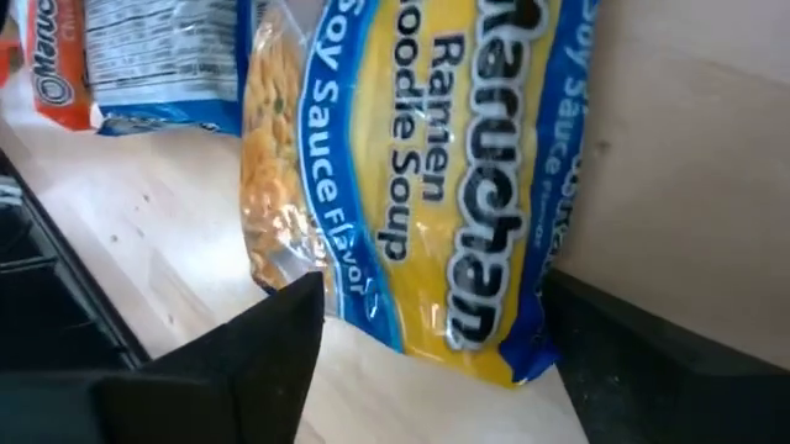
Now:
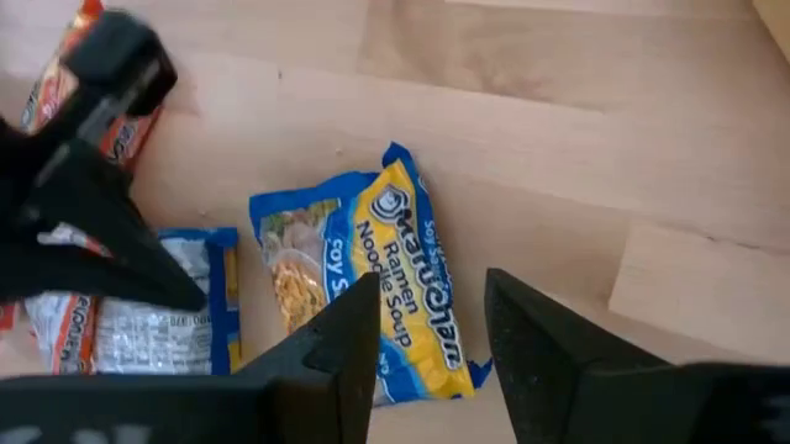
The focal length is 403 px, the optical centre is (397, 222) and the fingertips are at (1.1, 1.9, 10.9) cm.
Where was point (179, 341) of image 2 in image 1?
[189, 28]
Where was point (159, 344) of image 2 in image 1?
[160, 42]
